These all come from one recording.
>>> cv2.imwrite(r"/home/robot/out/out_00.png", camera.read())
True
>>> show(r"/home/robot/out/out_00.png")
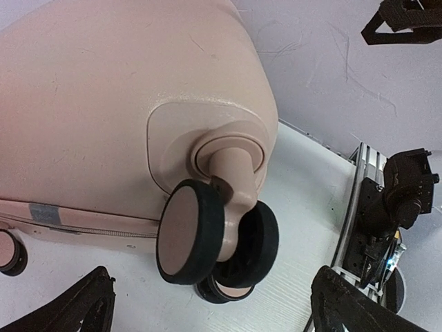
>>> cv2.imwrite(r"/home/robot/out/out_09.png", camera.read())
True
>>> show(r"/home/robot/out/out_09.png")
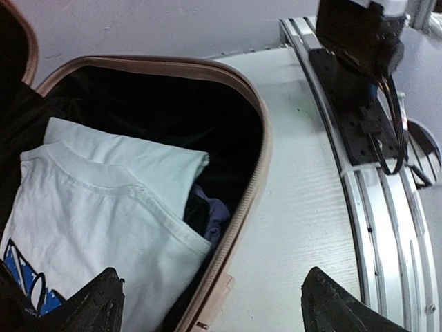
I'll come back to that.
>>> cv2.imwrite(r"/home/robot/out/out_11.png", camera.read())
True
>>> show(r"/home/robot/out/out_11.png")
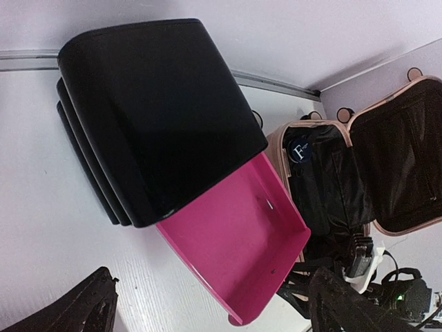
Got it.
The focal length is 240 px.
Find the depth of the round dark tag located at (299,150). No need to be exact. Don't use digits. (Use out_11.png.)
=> Five hundred sixty-nine millimetres
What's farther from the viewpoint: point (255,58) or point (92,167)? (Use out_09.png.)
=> Point (255,58)
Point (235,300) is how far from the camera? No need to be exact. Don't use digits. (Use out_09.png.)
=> Two hundred nineteen millimetres
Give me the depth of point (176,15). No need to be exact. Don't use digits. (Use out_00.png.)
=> One hundred ninety-two millimetres
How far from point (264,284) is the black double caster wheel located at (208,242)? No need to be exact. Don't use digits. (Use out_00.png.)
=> Two hundred seventeen millimetres
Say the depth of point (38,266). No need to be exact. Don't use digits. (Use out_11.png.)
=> Two hundred forty-four millimetres
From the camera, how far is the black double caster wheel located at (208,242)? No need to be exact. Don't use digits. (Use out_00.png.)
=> One hundred five millimetres
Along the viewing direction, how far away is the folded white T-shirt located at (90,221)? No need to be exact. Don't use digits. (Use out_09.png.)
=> Two hundred four millimetres
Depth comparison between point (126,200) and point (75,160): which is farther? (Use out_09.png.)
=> Point (75,160)
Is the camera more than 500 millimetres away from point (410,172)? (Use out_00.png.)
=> No
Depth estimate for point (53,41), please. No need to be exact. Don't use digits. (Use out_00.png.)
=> One hundred thirty-eight millimetres
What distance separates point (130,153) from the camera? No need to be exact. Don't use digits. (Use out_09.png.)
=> Two hundred thirty-one millimetres
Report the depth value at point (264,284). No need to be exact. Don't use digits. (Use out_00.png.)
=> Two hundred seventy-two millimetres
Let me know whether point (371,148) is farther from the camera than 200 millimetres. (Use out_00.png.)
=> Yes
